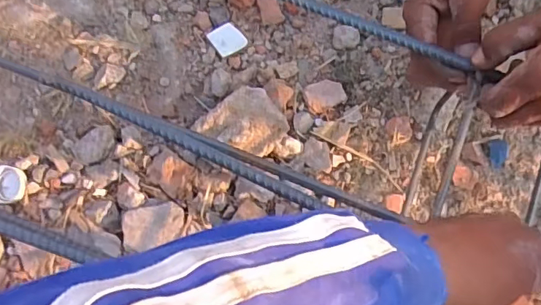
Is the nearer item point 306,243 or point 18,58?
point 306,243

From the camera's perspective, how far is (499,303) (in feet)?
0.927

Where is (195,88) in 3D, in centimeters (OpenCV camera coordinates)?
(-8.5, -7.2, 56.8)

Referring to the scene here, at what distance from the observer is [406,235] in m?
0.247

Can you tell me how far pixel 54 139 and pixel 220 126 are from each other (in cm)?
19.2

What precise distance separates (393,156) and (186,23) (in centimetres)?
27.9

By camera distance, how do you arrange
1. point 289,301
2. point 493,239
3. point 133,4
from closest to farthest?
point 289,301
point 493,239
point 133,4

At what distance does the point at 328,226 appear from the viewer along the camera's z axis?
213 millimetres

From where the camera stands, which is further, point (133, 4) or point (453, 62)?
point (133, 4)

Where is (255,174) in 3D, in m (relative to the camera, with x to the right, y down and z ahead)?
(-0.011, 0.016, 0.370)

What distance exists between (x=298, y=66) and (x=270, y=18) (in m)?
0.066

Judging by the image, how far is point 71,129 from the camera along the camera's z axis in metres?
0.556

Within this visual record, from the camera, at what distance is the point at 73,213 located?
53.3 centimetres

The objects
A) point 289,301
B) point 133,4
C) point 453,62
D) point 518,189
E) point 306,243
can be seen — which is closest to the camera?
point 289,301

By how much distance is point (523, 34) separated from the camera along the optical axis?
1.160 feet

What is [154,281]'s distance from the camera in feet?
0.513

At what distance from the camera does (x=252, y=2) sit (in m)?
0.581

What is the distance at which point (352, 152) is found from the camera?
541 mm

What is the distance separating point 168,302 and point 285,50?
18.15 inches

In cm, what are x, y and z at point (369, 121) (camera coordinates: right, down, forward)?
(11.0, -3.5, 55.0)

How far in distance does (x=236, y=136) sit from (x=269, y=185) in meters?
0.141

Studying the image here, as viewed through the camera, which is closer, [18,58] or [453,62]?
[453,62]

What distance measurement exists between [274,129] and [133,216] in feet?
0.570
